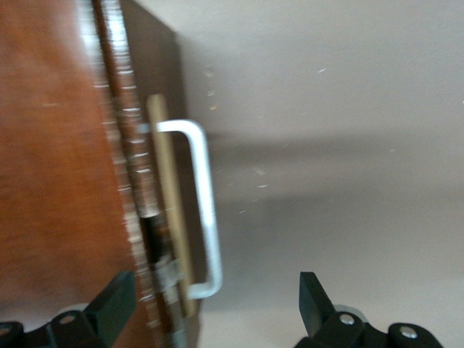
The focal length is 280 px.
I'm trying to aim at the white U-shaped bar handle at x=204, y=210 — tell me the sideways and up/down shift. [cm] Answer: 1.5 to the left / 2.8 up
Tell me how much farther the gripper must advance to line up with the white U-shaped bar handle at x=204, y=210. [cm] Just the number. Answer: 7.5
